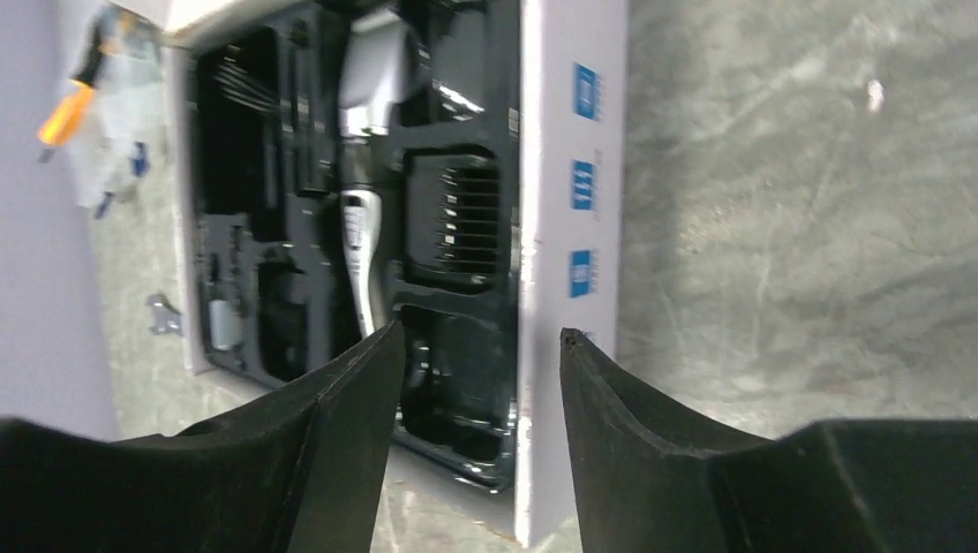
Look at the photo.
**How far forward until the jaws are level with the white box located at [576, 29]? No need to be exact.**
Estimated 7 cm.

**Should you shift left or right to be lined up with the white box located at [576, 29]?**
Right for the white box located at [576, 29].

